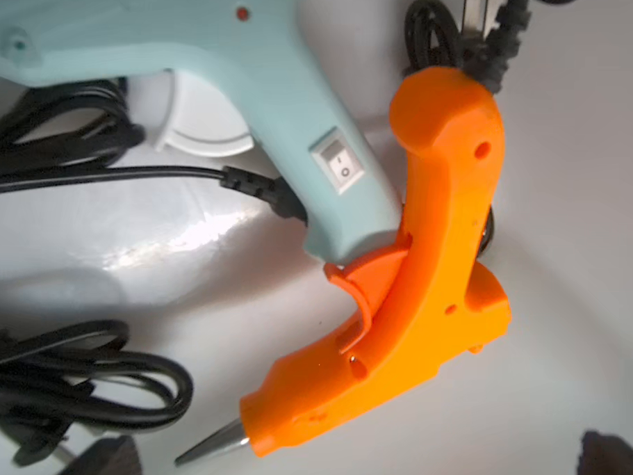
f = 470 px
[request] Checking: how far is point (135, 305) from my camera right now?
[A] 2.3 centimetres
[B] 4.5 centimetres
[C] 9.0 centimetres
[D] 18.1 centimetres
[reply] [D]
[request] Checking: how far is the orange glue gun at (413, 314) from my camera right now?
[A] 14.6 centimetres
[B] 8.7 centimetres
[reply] [A]
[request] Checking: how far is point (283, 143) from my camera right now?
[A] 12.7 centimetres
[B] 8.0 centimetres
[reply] [A]
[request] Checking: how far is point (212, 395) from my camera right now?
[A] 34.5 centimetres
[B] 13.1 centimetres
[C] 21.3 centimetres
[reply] [C]
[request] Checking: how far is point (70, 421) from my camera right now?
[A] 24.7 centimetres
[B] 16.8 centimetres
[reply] [B]
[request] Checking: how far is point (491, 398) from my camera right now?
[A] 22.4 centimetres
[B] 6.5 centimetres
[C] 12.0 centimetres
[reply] [A]
